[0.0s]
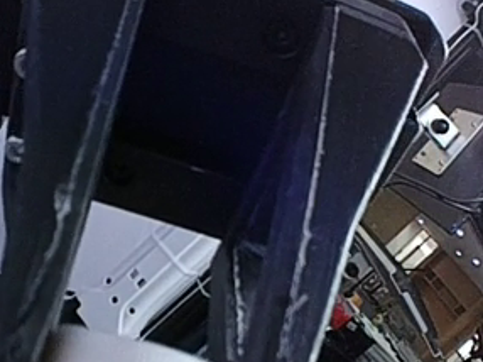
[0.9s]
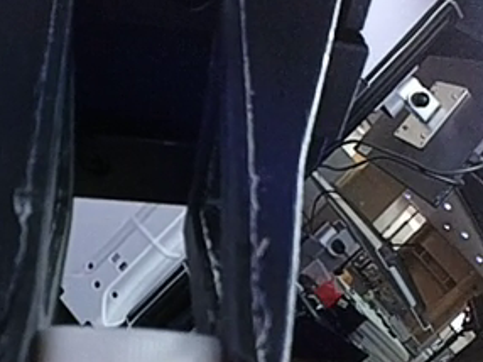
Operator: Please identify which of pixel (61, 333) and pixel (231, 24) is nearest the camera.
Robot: pixel (61, 333)
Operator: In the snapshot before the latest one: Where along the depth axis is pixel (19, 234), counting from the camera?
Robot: 6.8 cm
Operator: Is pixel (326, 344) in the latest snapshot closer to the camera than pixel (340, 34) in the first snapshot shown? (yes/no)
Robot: no
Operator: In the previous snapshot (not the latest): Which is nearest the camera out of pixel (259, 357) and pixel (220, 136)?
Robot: pixel (259, 357)
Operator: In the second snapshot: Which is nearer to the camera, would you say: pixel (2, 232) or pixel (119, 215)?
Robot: pixel (2, 232)
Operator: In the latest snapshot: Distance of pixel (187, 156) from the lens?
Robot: 13.3 cm
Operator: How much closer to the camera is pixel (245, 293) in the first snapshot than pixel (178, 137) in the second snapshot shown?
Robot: 2.3 cm
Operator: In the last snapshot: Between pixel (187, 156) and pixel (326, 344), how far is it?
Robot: 374.1 cm
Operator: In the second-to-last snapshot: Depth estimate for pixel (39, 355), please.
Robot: 6.3 cm
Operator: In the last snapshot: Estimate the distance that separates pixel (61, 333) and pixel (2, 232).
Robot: 1.5 cm
